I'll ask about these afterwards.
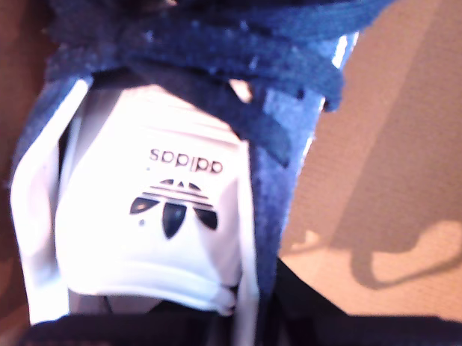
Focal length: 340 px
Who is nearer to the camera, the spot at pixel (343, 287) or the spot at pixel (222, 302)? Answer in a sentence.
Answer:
The spot at pixel (222, 302) is in front.
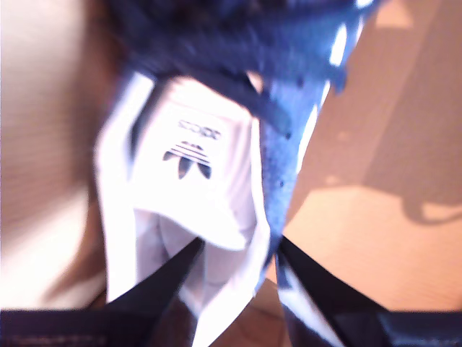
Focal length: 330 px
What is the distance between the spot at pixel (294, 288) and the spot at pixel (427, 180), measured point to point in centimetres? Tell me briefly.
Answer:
Straight line: 11.0 cm.
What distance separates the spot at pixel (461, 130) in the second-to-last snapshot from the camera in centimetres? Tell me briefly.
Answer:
About 14.6 cm.
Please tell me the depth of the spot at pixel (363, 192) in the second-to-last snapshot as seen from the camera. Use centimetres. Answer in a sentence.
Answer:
It's roughly 15.8 cm from the lens.
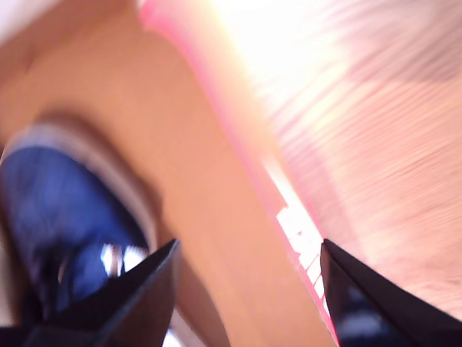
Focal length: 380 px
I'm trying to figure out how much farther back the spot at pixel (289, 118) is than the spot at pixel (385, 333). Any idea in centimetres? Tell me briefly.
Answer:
By about 15.8 cm.
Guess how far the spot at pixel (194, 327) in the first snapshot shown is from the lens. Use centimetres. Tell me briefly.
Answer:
Estimated at 6.1 cm.
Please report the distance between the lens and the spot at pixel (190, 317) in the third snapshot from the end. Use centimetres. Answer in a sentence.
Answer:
It's about 6.1 cm away.
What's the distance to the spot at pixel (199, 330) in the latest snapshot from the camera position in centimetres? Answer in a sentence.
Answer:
The spot at pixel (199, 330) in the latest snapshot sits about 30.8 cm away.
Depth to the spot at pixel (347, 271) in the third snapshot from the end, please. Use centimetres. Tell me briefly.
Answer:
Maybe 17.0 cm.
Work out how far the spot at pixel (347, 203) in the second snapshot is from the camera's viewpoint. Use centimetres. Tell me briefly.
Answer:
Roughly 18.4 cm.
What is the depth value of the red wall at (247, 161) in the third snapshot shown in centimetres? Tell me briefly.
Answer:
Depth: 25.7 cm.
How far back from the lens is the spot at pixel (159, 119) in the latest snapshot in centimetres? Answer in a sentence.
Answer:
I'd say 26.1 cm.
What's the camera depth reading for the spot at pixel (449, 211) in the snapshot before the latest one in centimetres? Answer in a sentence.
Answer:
It's about 17.2 cm away.
